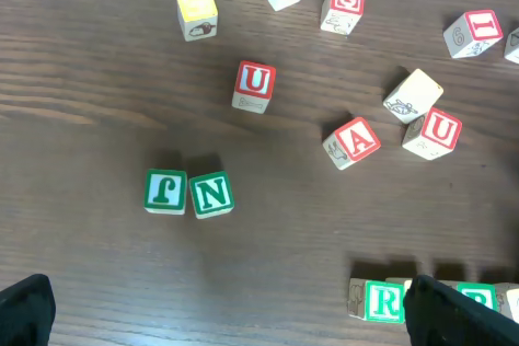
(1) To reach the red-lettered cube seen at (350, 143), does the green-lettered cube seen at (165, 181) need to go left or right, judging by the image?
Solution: Right.
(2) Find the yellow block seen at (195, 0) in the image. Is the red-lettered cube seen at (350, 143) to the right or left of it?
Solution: Right.
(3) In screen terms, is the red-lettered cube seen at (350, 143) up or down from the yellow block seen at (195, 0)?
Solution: Down.
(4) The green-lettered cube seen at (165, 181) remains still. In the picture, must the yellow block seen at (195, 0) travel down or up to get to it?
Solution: Down.
